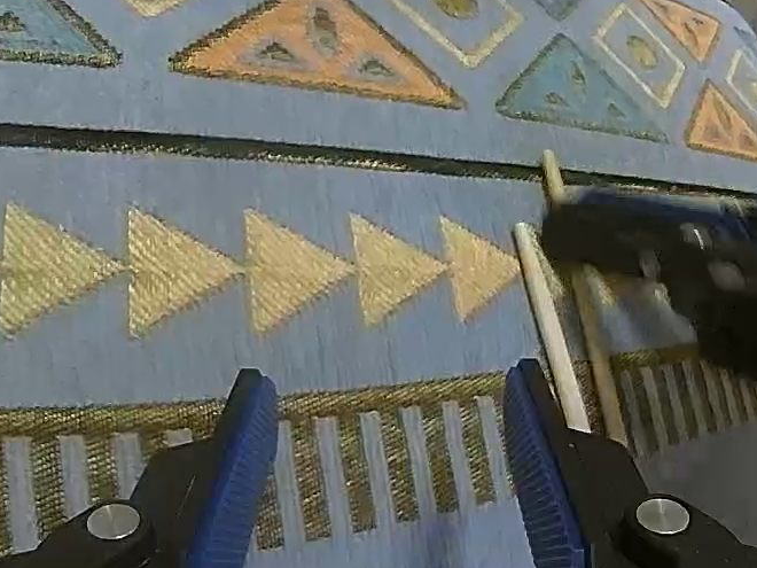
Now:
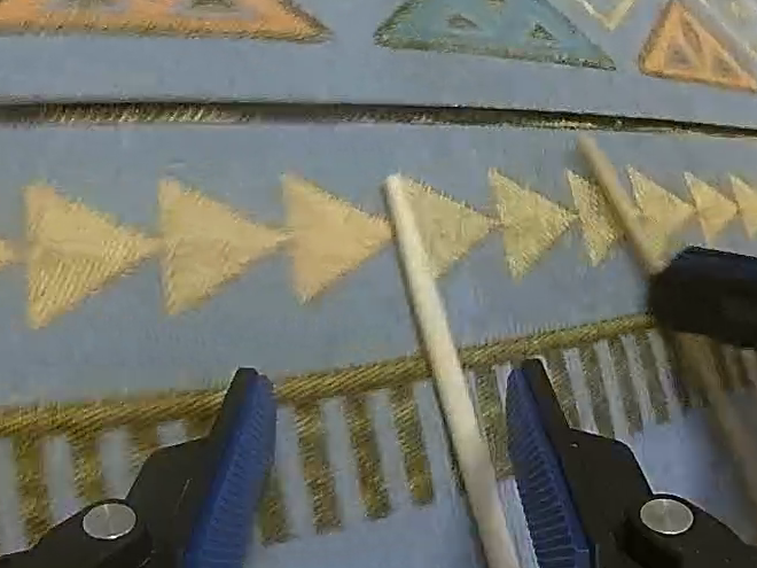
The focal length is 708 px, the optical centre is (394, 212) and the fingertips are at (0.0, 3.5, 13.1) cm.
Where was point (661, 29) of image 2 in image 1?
[700, 108]
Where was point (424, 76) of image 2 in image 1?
[533, 142]
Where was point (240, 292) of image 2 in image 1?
[414, 310]
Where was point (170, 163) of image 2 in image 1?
[356, 202]
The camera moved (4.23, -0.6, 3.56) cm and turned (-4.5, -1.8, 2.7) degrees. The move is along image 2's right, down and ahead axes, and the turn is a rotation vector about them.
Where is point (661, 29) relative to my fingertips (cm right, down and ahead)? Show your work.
In image 1: (700, 108)
Lens distortion: too large to triangulate
Depth ≈ 25.2 cm
Right of the camera ≈ 10.2 cm
Down from the camera ≈ -7.1 cm
From the fingertips = (right, down, depth) - fingertips = (10.2, -7.1, 25.2) - (0.0, 3.5, 13.1) = (10.2, -10.6, 12.1) cm
Would the fingertips close on that exact spot? no
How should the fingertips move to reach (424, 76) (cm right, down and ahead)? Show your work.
In image 1: (533, 142)
Lens distortion: small
With the camera's turn undone = (533, 142) rotated by (4.5, 1.8, -2.7) degrees = (553, 77)
Parallax in x = 553 - 424 = 129 px
Pixels from centre = 553 - 394 = 159 px
Depth = (focal length * move right - pixels from centre * move ahead) / parallax = (708 * 4.23 - 159 * 3.56) / 129 = (2994.84 - 566.04) / 129 = 2428.8 / 129 = 18.8 cm
Right of the camera = (x - centre x) * depth / focal length = (424 - 394) * 18.8 / 708 = 0.8 cm
Down from the camera = (y - centre y) * depth / focal length = (76 - 212) * 18.8 / 708 = -3.6 cm
From the fingertips = (right, down, depth) - fingertips = (0.8, -3.6, 18.8) - (0.0, 3.5, 13.1) = (0.8, -7.1, 5.7) cm
Would the fingertips close on that exact spot? no
